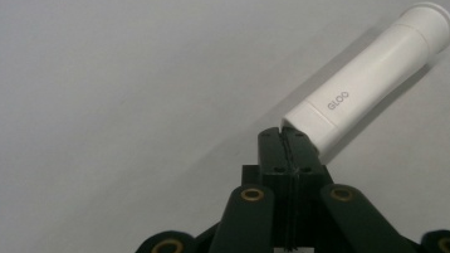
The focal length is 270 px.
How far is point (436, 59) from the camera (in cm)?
14.1
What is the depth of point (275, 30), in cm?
14.8
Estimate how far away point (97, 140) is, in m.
0.120
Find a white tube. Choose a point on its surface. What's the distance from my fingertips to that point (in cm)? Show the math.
Where the fingertips would meet: pixel (276, 152), depth ≈ 11.4 cm
White tube: pixel (417, 37), depth ≈ 10.2 cm
Ahead = object depth - fingertip depth = 10.2 - 11.4 = -1.2 cm
Right of the fingertips ≈ 5.2 cm
Down from the fingertips ≈ -4.4 cm
Straight-line distance = √(ahead² + right² + down²) = √((-1.2)² + 5.2² + (-4.4)²) = 6.9 cm
